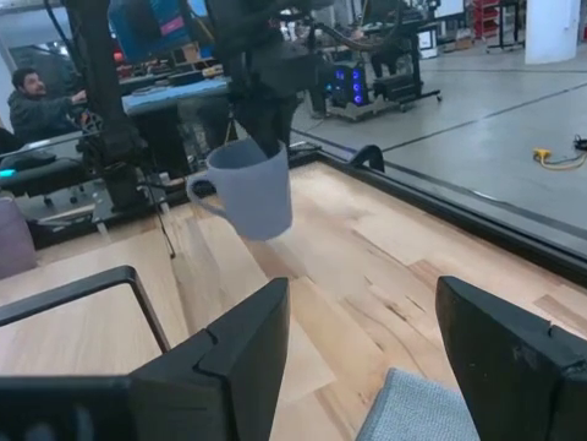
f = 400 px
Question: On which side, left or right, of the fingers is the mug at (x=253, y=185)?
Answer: Left.

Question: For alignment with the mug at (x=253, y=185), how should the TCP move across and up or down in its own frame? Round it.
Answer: Left 9 centimetres, down 6 centimetres.

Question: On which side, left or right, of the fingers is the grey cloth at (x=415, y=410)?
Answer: Right.

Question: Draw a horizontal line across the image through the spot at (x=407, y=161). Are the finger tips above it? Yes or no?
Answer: No.

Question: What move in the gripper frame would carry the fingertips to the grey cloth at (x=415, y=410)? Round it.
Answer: Right 5 centimetres, down 14 centimetres, forward 10 centimetres.

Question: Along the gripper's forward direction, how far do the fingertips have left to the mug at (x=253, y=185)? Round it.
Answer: Approximately 32 centimetres.

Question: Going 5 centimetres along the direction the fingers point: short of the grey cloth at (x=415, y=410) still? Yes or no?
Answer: Yes.

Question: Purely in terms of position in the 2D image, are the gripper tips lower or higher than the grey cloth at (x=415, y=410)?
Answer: Higher.

